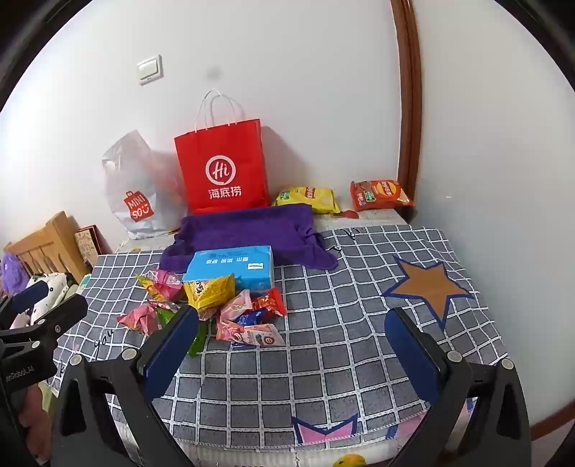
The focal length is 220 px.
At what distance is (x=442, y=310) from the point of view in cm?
30.2

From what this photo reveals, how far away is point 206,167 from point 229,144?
0.293 ft

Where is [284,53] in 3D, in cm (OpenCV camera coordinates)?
(-2.1, -54.0, 45.4)

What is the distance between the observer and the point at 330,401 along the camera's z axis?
0.738 ft

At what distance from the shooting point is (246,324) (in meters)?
0.305

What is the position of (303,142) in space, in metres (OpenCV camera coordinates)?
(0.035, -0.311, 0.625)

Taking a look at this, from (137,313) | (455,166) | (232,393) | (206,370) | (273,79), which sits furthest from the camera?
(273,79)

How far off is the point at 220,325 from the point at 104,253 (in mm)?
914

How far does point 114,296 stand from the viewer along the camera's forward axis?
0.381 meters

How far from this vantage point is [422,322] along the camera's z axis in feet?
0.963

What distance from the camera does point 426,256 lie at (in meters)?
0.434

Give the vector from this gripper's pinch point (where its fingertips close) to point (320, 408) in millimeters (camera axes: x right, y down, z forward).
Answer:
(34, 166, 90)

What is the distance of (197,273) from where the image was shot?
14.18 inches

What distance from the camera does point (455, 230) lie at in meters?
0.481

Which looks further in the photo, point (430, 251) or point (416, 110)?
point (416, 110)

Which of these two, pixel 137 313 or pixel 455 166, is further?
pixel 455 166

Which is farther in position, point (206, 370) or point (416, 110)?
point (416, 110)

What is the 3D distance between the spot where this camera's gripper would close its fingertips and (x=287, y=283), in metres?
0.280

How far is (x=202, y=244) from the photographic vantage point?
1.719 ft

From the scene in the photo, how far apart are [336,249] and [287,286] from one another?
0.471ft

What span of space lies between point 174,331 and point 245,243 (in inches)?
17.40

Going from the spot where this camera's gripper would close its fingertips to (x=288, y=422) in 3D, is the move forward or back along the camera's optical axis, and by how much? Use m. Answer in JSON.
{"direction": "forward", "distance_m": 0.076}

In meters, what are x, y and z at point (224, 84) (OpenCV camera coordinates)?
(-0.193, -0.460, 0.494)

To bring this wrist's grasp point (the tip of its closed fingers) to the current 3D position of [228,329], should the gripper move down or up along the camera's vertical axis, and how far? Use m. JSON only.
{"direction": "down", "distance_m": 0.083}

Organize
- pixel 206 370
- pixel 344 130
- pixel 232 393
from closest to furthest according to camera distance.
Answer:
pixel 232 393 → pixel 206 370 → pixel 344 130

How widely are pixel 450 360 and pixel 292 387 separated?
0.794ft

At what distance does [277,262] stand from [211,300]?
168 millimetres
